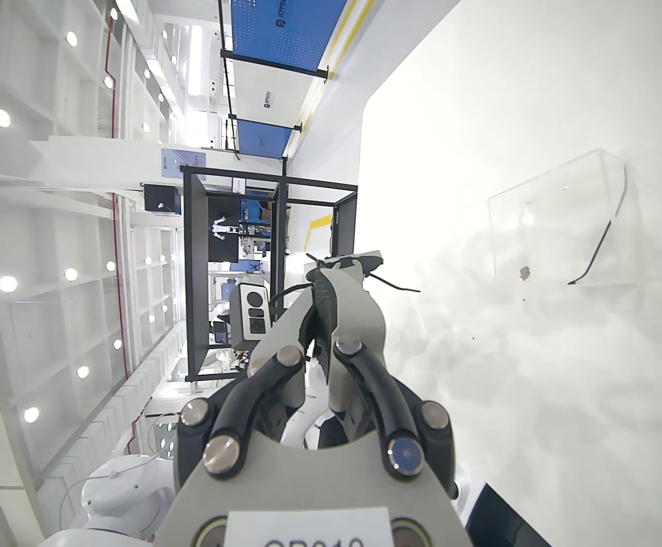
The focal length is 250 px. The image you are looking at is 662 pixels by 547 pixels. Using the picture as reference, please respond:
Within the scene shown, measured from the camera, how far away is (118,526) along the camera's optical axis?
0.330 metres

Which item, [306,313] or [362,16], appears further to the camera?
[362,16]

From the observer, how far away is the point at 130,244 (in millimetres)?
3973

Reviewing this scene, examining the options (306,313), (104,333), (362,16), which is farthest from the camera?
(104,333)

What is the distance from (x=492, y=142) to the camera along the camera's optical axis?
10.84 inches

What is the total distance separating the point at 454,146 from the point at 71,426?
15.467ft

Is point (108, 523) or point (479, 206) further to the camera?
point (108, 523)

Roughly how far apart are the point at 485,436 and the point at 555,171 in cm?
29.2

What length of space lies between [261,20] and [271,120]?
165.5cm

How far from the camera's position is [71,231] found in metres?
3.064

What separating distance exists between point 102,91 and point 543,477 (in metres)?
5.291

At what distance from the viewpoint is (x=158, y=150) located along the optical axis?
138.87 inches

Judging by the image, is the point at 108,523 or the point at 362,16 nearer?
the point at 108,523

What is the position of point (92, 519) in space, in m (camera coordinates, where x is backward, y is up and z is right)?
(-0.325, -0.375, -0.344)

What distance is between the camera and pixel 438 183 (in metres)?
0.363

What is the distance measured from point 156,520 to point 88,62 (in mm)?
4865

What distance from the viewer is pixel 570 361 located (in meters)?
0.200

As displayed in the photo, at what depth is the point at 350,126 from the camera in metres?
2.100

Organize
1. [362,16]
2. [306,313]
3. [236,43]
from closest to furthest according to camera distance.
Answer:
1. [306,313]
2. [362,16]
3. [236,43]

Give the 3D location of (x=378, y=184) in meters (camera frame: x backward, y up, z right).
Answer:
(-0.533, 0.181, 0.119)

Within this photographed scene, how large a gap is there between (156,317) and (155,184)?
266.7cm

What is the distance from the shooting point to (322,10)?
1.863 metres

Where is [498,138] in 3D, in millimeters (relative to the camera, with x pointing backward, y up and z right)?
(-267, 148, 200)
